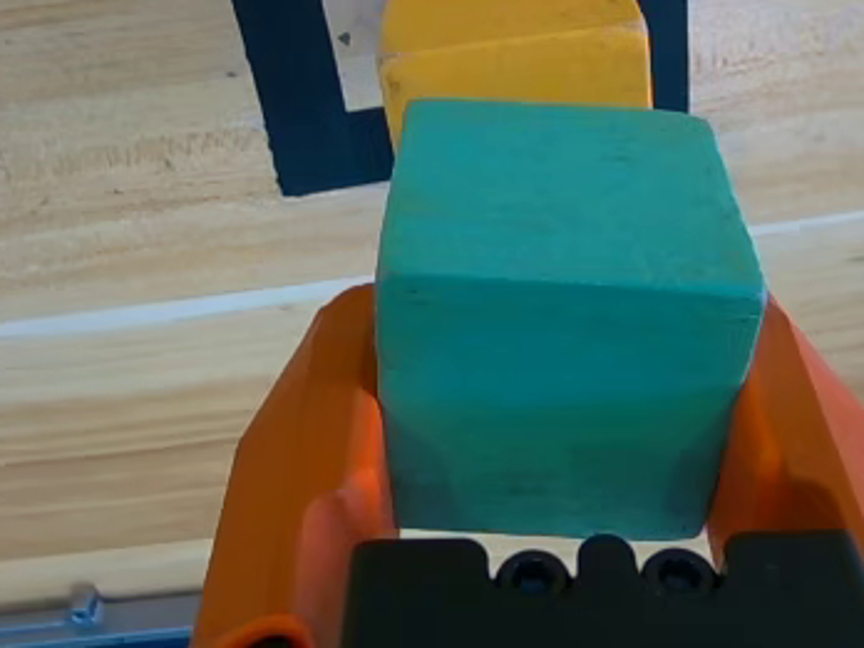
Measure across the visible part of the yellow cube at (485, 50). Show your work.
Real size ≈ 3.9 cm
Edges: (381, 67), (643, 25)
Apparent size = √((643 - 381)² + (67 - 25)²) = 265 px
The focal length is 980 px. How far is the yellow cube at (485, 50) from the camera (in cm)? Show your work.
Depth = focal length × real size / apparent size = 980 × 3.9 / 265 = 14.4 cm
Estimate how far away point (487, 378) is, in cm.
11.0
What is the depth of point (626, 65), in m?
0.14
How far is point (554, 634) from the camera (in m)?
0.07
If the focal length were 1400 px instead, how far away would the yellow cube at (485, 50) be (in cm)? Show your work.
Depth = focal length × real size / apparent size = 1400 × 3.9 / 265 = 20.6 cm
